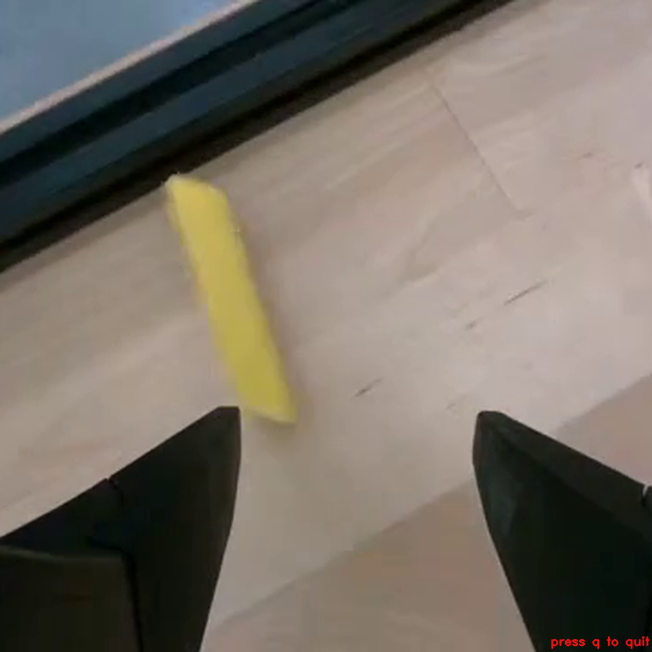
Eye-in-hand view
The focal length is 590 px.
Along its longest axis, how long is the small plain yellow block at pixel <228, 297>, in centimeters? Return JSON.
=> {"estimate_cm": 6.3}
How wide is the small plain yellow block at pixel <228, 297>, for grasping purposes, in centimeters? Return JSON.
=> {"estimate_cm": 1.3}
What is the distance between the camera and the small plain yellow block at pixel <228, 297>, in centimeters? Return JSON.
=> {"estimate_cm": 14.1}
